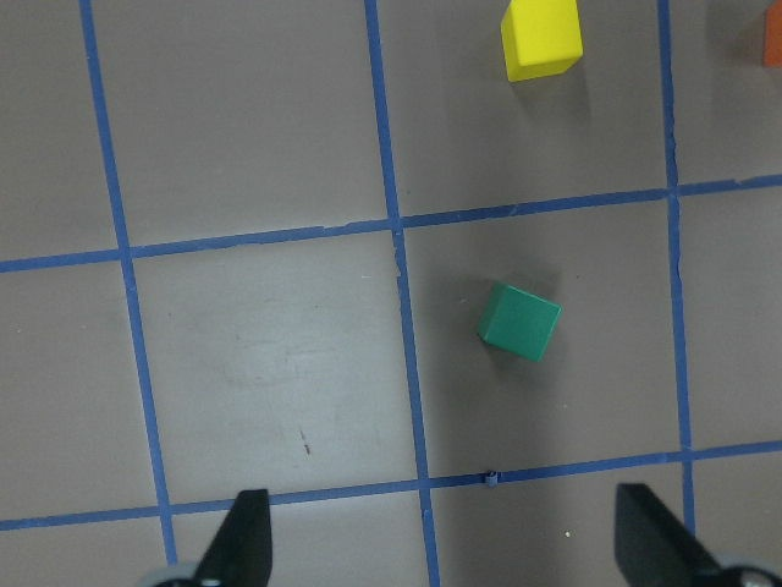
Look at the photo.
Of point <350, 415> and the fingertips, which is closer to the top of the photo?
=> Point <350, 415>
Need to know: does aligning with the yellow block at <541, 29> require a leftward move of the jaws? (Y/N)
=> N
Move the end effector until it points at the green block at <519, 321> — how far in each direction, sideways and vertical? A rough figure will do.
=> 8 centimeters right, 0 centimeters up
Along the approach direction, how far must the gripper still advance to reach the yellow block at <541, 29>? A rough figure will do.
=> 30 centimeters
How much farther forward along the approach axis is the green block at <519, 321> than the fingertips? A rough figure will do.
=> 29 centimeters
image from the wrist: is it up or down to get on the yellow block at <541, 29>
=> Up
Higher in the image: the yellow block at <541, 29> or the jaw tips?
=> The yellow block at <541, 29>
